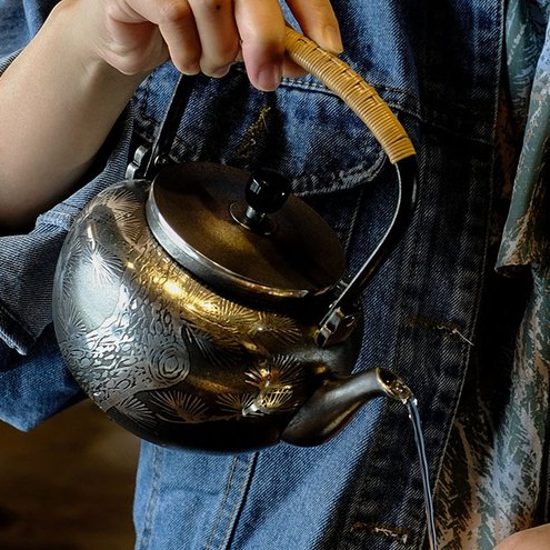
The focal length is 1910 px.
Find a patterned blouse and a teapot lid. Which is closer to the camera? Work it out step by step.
Patterned blouse: at (518, 279), depth ≈ 103.7 cm
Teapot lid: at (243, 232), depth ≈ 80.8 cm
Comparison: 80.8 < 103.7
Closer: teapot lid
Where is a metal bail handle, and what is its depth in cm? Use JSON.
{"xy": [376, 125], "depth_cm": 78.4}
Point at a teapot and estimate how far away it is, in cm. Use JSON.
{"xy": [226, 291], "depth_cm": 79.4}
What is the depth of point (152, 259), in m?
0.80
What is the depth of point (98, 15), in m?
0.84
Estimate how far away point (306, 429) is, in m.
0.82
